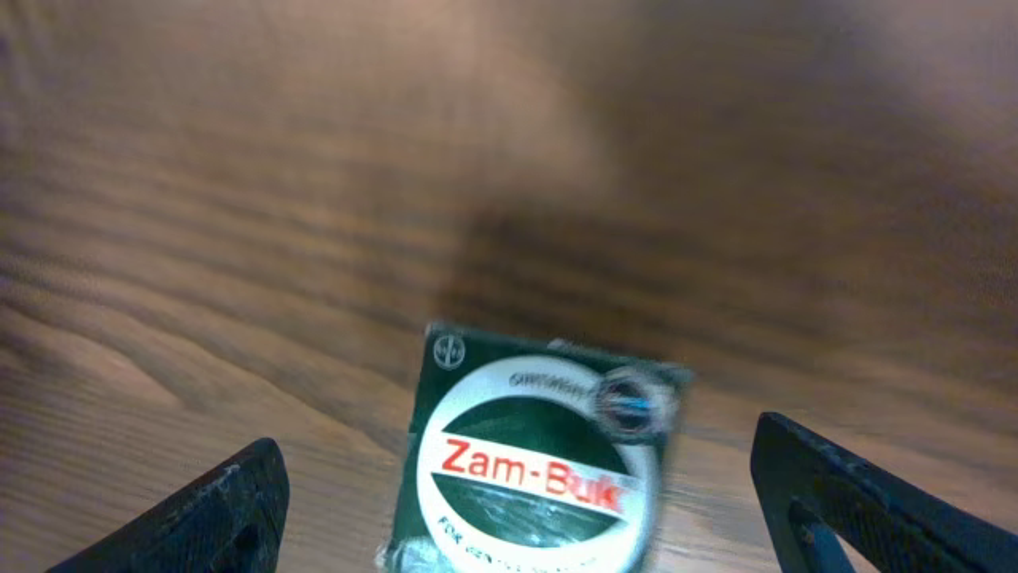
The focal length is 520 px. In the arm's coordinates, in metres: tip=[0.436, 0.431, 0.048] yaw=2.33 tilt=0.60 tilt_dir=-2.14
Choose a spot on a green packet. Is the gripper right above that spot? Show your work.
Green packet: pixel (543, 422)
Spot straight below the gripper: (521, 451)
Offset right in the image ≈ 0.005 m
Offset up in the image ≈ 0.006 m
Image right, in the arm's axes = (cos(yaw), sin(yaw)) = (cos(2.33), sin(2.33)) = (-0.688, 0.725)
Image up, in the arm's axes = (-sin(yaw), cos(yaw)) = (-0.725, -0.688)
Move = offset right * image right + offset up * image up = 0.005 * (-0.688, 0.725) + 0.006 * (-0.725, -0.688) = (-0.008, -0.001) m
New position = tip + move = (0.436, 0.431) + (-0.008, -0.001) = (0.428, 0.430) m
Length of the move = sqrt((-0.008)^2 + (-0.001)^2) = 0.008 m
Lined up (within 0.02 m)? 0.008 < 0.02, so yes
